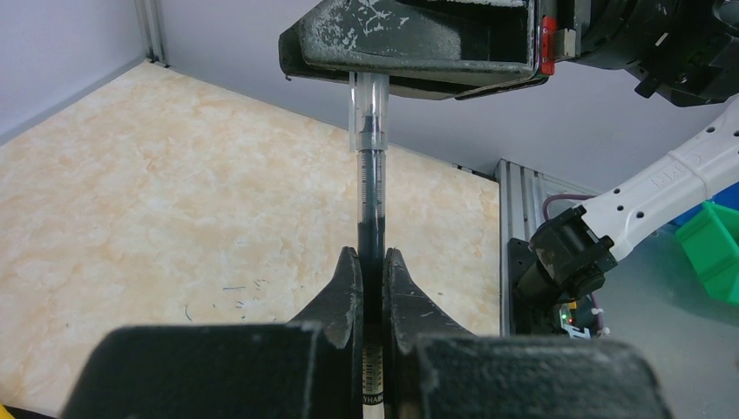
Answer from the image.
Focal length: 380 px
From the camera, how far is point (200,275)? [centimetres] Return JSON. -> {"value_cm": 44.0}
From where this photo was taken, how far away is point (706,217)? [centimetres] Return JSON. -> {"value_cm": 65.3}
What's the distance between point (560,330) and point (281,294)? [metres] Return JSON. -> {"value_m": 0.364}
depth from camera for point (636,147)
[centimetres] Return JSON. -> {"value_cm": 67.2}
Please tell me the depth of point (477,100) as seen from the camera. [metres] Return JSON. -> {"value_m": 0.684}
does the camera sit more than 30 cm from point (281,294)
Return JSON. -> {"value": true}
